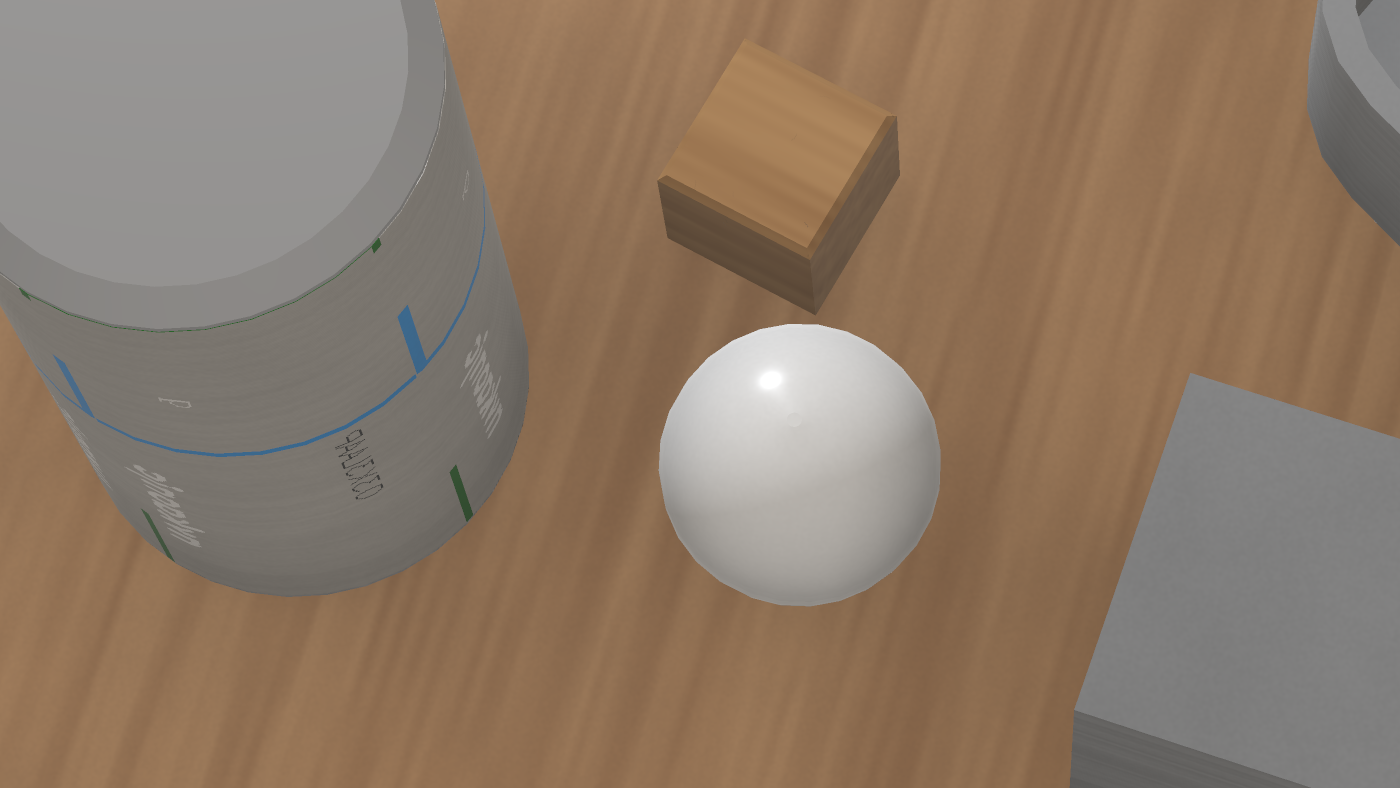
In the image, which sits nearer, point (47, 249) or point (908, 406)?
point (47, 249)

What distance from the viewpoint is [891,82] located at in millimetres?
718

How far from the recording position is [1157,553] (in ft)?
2.10

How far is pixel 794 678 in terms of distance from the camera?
0.69 meters

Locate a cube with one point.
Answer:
(780, 176)

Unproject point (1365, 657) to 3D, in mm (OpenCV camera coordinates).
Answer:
(88, 35, 634)

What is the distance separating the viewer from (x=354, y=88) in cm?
59.0

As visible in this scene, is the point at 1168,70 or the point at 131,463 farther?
the point at 1168,70

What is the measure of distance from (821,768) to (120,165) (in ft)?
0.50

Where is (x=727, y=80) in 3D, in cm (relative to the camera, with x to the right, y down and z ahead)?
(0.4, -4.5, 69.2)

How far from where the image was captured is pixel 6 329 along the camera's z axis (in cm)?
71.4

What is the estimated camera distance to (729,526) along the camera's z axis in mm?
663

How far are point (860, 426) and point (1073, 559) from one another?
49 millimetres

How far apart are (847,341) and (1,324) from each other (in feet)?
0.43

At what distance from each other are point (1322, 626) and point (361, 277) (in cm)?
13.9

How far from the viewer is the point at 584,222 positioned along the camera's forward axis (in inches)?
28.10

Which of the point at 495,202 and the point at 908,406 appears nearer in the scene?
the point at 908,406

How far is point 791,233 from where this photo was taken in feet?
2.25
